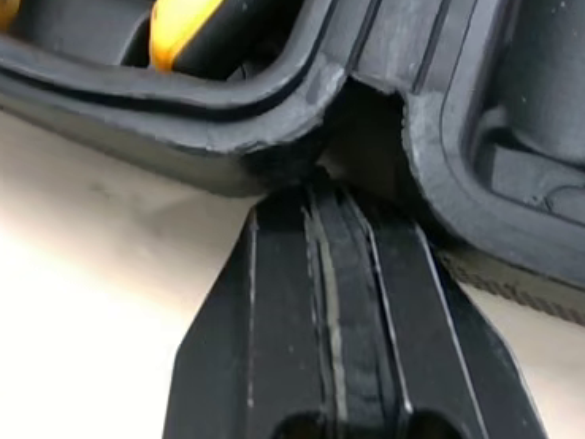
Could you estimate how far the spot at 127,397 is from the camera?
4.0 in
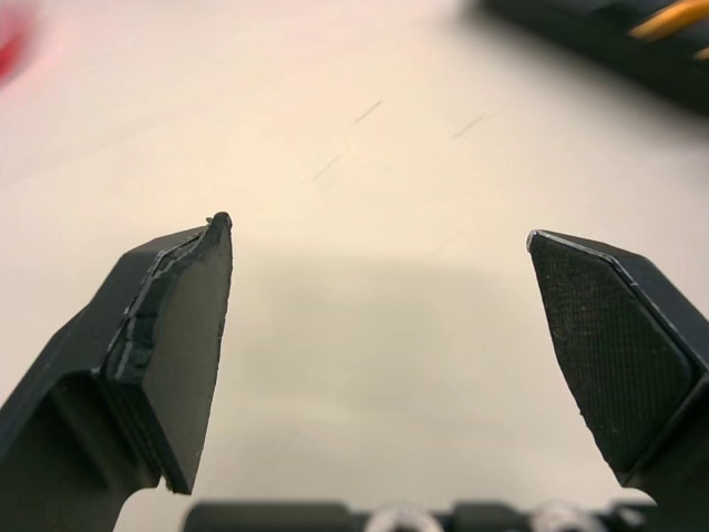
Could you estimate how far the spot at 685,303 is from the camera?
2.5 in
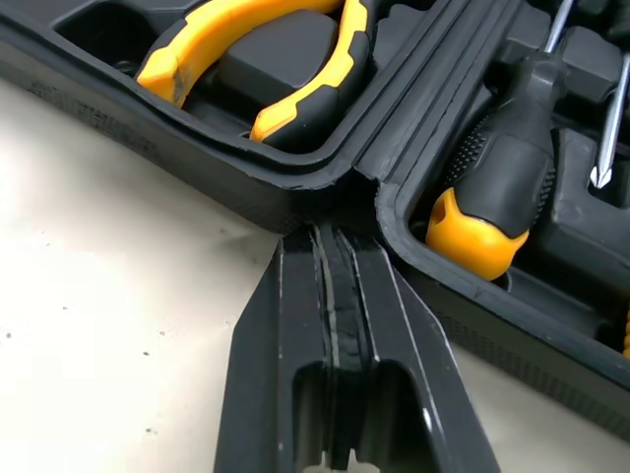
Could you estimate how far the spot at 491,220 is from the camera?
3.4 in
